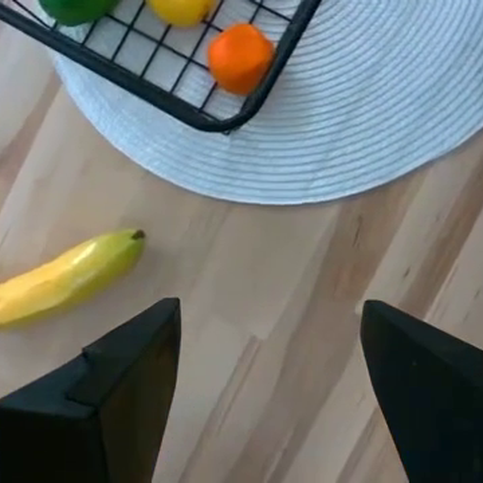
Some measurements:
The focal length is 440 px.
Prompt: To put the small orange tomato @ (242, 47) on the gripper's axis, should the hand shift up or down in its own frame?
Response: up

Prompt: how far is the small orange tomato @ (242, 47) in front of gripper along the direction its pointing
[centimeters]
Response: 20

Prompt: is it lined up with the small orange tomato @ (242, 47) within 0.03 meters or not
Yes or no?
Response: no

